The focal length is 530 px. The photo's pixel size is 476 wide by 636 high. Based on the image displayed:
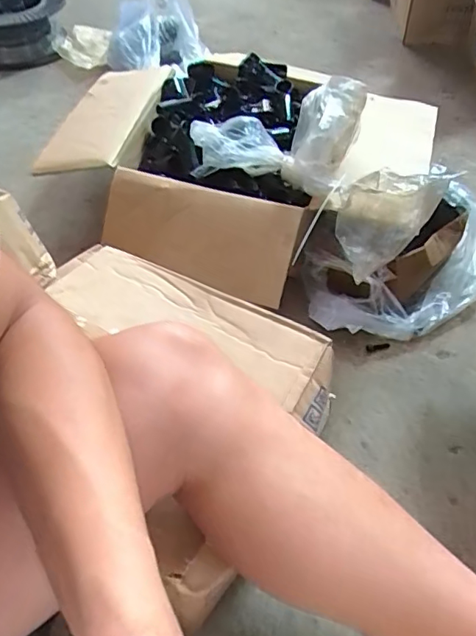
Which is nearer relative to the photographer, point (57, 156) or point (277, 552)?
point (277, 552)

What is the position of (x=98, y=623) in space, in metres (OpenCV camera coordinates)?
(-0.058, 0.126, 0.227)

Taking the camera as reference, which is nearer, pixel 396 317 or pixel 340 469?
pixel 340 469

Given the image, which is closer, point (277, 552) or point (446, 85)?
point (277, 552)

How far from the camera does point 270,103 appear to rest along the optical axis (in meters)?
0.826

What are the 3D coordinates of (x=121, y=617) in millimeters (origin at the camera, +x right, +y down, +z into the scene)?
(-48, 123, 225)

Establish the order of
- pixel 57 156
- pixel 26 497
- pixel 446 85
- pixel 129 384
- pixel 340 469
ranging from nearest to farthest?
pixel 26 497, pixel 129 384, pixel 340 469, pixel 57 156, pixel 446 85

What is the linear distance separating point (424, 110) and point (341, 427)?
0.506m

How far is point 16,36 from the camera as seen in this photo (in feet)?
4.310

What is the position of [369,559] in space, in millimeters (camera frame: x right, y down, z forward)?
(96, 176, 395)

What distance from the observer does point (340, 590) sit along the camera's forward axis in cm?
39.7

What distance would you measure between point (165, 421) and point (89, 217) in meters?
0.619

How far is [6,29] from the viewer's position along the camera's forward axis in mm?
1299

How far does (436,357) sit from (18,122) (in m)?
0.953

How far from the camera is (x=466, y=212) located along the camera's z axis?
697 millimetres

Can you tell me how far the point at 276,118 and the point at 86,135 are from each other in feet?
0.982

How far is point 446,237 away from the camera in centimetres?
71.2

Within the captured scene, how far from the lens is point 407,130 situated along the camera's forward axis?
30.54 inches

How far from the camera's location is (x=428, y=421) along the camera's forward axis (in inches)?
24.68

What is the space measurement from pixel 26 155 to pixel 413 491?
3.038 feet

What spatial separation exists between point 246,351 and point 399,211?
0.234m

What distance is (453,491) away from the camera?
0.578 meters

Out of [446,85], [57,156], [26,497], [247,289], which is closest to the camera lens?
[26,497]
